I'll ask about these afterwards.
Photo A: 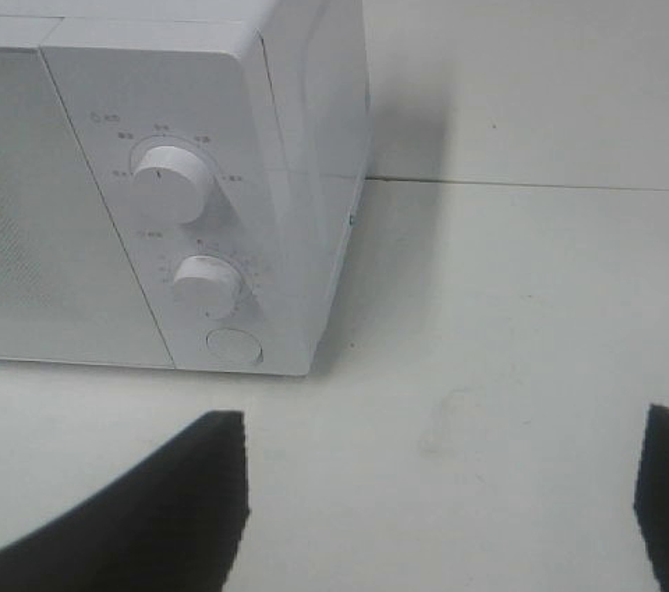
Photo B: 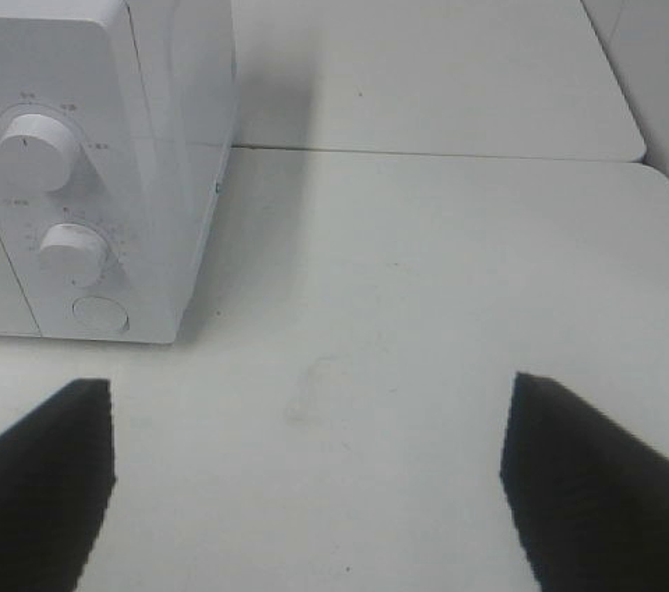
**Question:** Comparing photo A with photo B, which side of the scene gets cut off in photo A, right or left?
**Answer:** Right.

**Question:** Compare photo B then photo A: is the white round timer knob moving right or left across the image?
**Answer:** Right.

